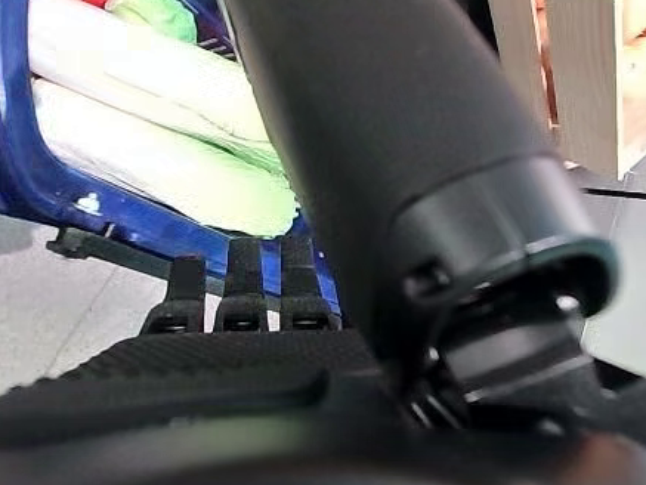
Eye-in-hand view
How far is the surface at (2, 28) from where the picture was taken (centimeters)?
15.6 centimeters.
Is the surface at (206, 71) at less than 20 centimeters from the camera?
No.
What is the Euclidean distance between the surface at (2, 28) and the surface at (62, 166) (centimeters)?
6.1 centimeters.
